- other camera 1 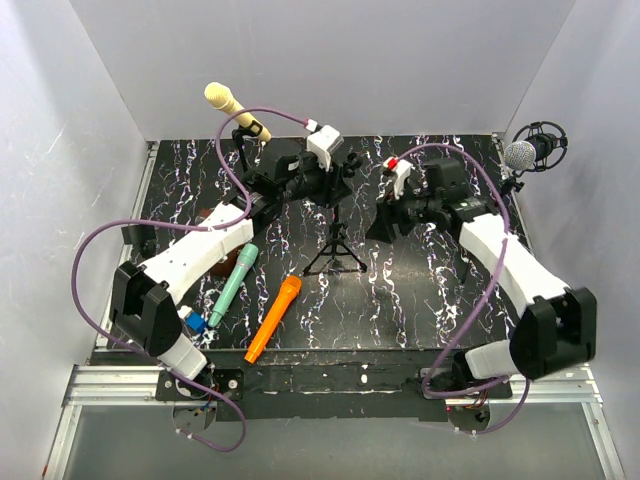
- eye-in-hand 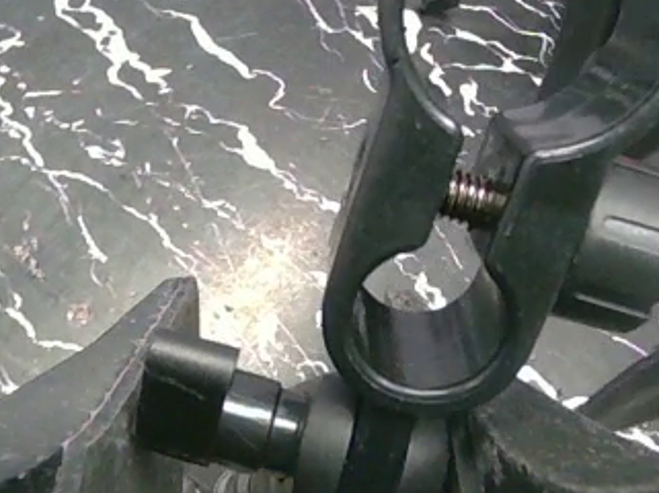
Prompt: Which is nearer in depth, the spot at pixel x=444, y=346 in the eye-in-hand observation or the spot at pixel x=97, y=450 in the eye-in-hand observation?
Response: The spot at pixel x=97, y=450 in the eye-in-hand observation

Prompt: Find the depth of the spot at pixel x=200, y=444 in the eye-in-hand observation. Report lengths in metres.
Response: 0.101 m

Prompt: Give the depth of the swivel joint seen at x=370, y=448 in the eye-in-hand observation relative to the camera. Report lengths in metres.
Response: 0.094 m

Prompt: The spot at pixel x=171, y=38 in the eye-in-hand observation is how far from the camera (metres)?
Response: 0.454 m

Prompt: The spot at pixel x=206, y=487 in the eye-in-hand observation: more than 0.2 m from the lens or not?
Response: Yep

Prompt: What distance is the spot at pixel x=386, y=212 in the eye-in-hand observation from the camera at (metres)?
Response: 0.082 m

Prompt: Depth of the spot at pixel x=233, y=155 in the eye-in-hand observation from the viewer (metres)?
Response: 0.439 m

